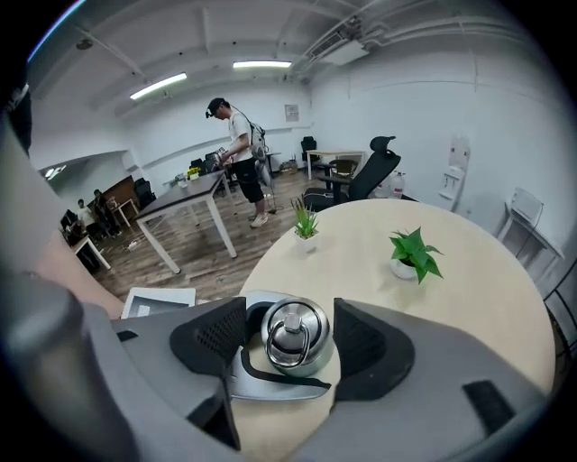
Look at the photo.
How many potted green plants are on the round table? There are two potted green plants on the round table.
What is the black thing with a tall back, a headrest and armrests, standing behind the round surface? Chair
How much distance separates the camera from point 216,253 (metres)? 1.5
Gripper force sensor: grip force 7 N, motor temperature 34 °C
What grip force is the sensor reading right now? The grip force reading is 7 N.
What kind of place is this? An office-like room with white walls
distance from camera to the person at 241,153 (metres)? 1.3
Depth reading at point 316,135 (metres)? 3.7
Does point 230,143 appear deeper in the image than point 320,158? (Y/N) N.
